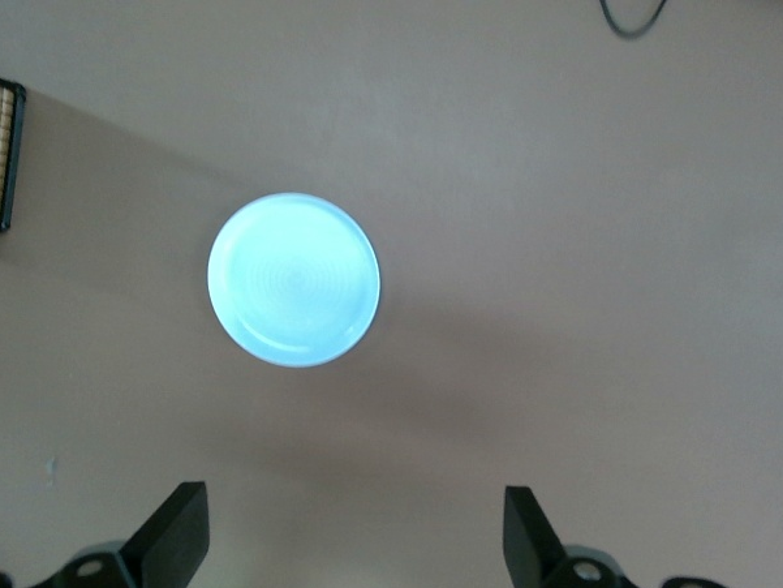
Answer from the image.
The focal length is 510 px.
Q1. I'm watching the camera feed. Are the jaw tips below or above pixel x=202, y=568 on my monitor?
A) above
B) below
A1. A)

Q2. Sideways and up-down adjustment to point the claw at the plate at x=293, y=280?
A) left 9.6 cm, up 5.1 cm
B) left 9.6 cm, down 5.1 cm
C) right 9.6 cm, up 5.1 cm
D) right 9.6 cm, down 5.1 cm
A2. A)

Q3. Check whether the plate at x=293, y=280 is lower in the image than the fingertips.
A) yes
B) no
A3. B)

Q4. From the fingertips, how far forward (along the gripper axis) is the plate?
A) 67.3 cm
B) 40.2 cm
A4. B)

